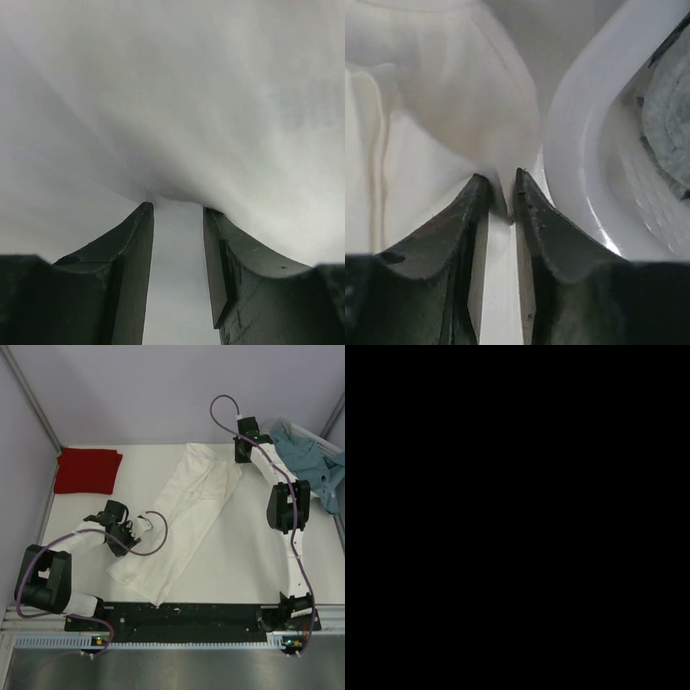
- Exercise: find the lateral displacement from the fingertips to the white basket seen at (594, 102).
(A) right: 1 inch
(B) left: 1 inch
- A
